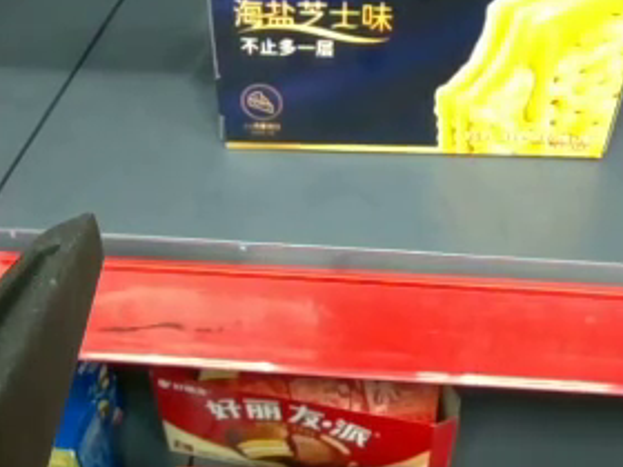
Query: depth from camera for the spot at (61,72)
Answer in centimetres.
Result: 36.9 cm
Query: distance the dark blue cracker box @ (437,10) and the spot at (254,267)
Answer in centimetres.
Result: 12.0 cm
Query: How far away does the dark blue cracker box @ (437,10) sit from the point where this was shot? Answer in centimetres.
Result: 27.9 cm
Query: The spot at (285,196) from the spot at (61,72), distance? Answer in centimetres.
Result: 15.0 cm
Query: I'd like the distance from the camera to the spot at (297,112). Answer in centimetres.
Result: 30.8 cm
